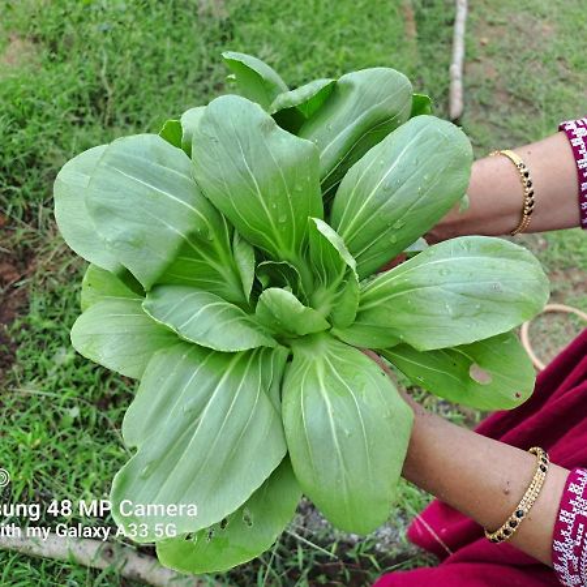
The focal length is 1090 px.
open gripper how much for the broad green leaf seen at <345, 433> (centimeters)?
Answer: Around 7.8 centimeters, I'd say.
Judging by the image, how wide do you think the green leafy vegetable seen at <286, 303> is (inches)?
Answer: Probably around 13.5 inches.
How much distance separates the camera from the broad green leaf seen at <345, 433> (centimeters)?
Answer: It's roughly 65.8 centimeters from the lens.
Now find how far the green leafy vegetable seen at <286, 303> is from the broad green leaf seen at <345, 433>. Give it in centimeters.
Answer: ~8.9 centimeters
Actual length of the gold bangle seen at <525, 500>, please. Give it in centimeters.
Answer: Around 6.8 centimeters, longest side.
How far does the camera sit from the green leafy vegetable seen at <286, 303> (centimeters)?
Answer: I'd estimate 67.7 centimeters.
